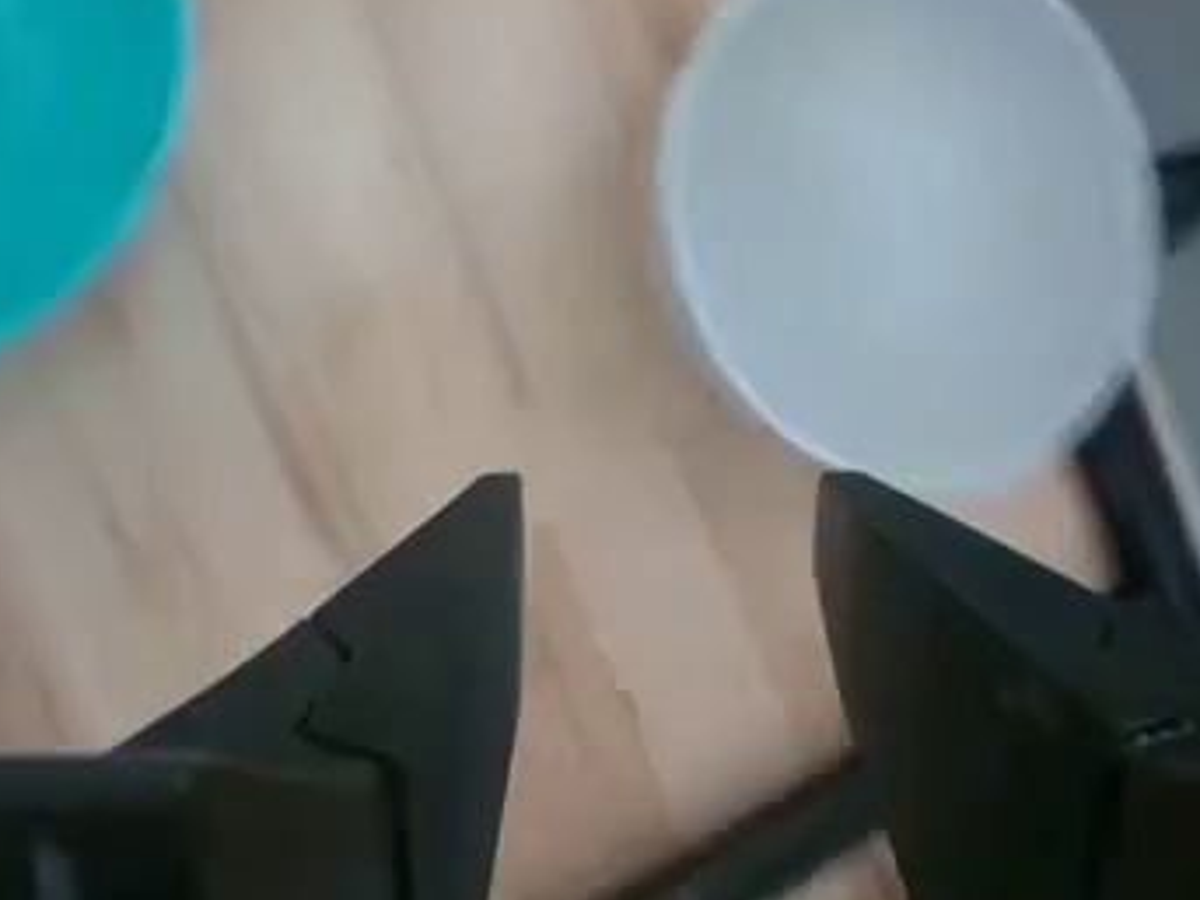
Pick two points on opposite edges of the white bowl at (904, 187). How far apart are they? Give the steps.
Physical span: about 14.8 cm
Edge pixels: (698, 49), (1129, 373)
Apparent span = sqrt((1129 - 698)^2 + (373 - 49)^2) = 539 px
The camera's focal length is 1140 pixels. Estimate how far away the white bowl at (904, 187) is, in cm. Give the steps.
Distance = focal length * physical span / apparent span = 1140 * 14.8 / 539 = 31.3 cm
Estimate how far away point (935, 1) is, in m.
0.32
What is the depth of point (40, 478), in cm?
28.9
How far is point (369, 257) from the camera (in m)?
0.32
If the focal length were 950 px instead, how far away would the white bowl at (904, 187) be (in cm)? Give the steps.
Distance = focal length * physical span / apparent span = 950 * 14.8 / 539 = 26.1 cm
